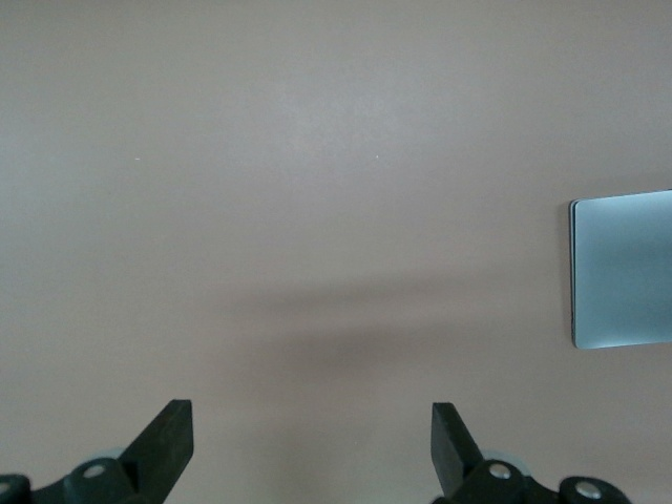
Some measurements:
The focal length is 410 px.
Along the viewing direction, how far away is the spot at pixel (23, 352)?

around 606 millimetres

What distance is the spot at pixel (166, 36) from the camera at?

around 526 millimetres

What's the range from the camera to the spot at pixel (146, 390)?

around 608 millimetres

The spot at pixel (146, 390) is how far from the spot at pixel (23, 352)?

around 193 millimetres

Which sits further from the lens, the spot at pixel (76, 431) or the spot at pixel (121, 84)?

the spot at pixel (76, 431)

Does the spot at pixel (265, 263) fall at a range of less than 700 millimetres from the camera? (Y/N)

Y

